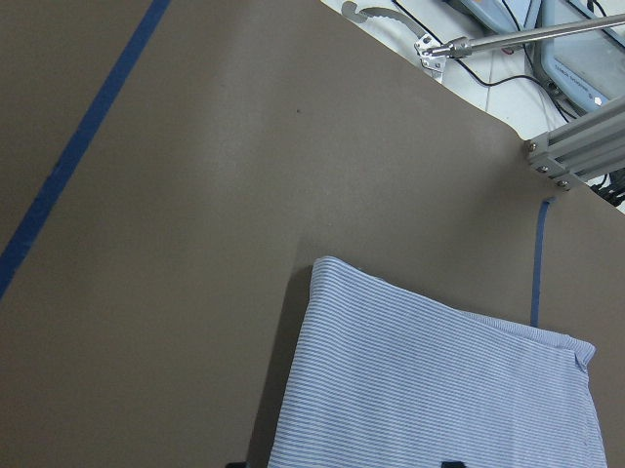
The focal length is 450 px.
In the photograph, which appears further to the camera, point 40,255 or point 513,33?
point 513,33

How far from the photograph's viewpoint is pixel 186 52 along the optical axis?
0.319 meters

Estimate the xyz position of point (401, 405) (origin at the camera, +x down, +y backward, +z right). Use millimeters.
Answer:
(122, -329, 64)

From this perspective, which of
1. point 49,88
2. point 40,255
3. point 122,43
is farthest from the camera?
point 122,43

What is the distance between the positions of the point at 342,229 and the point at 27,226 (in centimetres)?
20.3

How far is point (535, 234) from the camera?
0.453 metres

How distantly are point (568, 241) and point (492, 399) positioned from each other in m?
0.207

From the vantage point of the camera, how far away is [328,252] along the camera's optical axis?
1.096 feet

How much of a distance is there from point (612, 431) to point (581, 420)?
0.174ft

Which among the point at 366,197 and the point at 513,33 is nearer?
the point at 366,197

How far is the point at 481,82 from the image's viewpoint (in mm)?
660

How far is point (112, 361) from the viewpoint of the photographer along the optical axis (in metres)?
0.249

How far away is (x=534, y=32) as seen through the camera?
0.663 metres

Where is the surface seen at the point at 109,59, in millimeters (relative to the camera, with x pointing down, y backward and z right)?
(-114, -291, -131)

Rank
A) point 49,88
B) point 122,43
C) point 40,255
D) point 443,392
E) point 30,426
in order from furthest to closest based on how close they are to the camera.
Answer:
point 443,392 → point 122,43 → point 49,88 → point 40,255 → point 30,426

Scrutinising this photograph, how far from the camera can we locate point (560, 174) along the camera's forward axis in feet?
1.551

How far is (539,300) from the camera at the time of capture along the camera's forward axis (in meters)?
0.430

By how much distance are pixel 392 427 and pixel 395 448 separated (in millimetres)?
14

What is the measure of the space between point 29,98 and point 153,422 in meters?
0.199

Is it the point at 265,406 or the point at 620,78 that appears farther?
the point at 620,78

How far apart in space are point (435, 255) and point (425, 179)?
0.226ft

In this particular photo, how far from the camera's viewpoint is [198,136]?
1.009ft

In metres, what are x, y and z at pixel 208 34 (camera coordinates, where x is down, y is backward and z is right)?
(-0.148, -0.331, -0.076)
